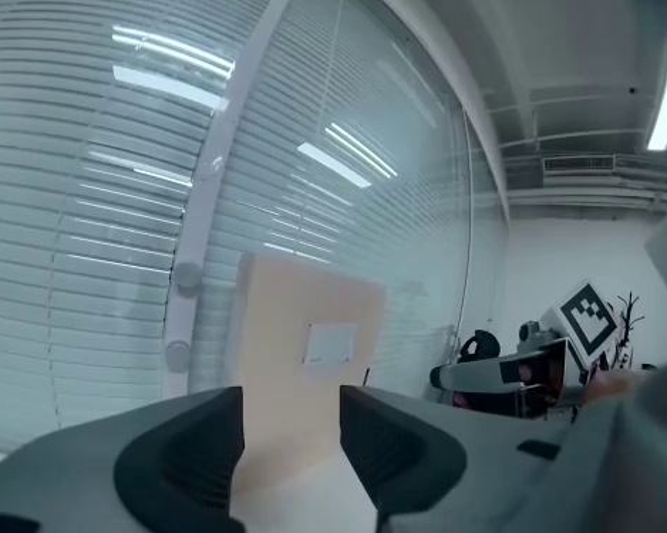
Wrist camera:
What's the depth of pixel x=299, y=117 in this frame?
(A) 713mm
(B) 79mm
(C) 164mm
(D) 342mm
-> (D) 342mm
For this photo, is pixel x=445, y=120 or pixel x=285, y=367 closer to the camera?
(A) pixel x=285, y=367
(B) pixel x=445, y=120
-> (A) pixel x=285, y=367
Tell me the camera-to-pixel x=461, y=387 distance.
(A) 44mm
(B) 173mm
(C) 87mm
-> (B) 173mm
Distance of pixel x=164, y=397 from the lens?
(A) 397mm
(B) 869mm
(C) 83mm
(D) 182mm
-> (D) 182mm
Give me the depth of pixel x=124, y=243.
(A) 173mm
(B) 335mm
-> (A) 173mm
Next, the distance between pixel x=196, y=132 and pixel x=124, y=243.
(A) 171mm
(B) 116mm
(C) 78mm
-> (A) 171mm
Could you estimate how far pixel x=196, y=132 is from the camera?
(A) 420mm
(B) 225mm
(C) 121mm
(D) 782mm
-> (B) 225mm
